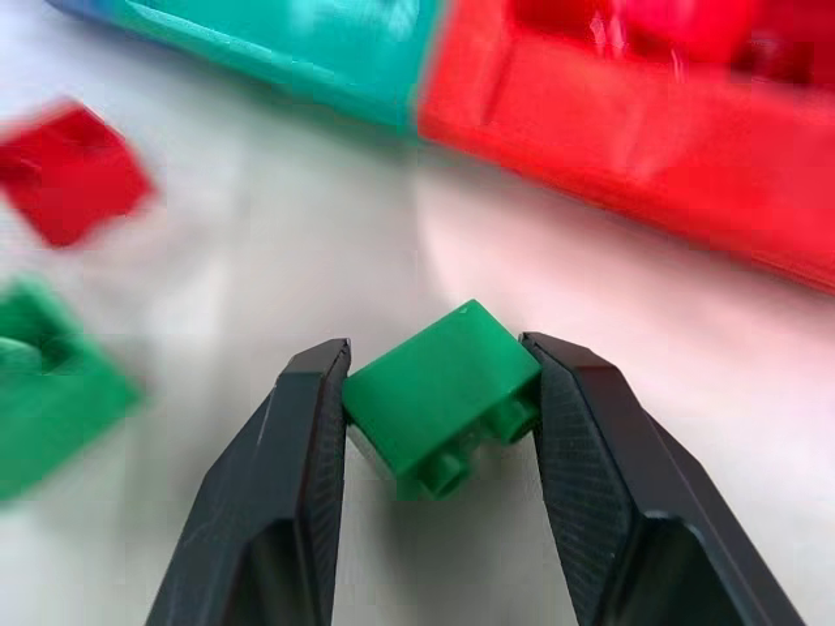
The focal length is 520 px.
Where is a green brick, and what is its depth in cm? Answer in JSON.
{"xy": [441, 395], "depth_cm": 8.5}
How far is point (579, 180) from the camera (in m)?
0.090
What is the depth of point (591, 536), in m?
0.066
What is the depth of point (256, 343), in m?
0.115
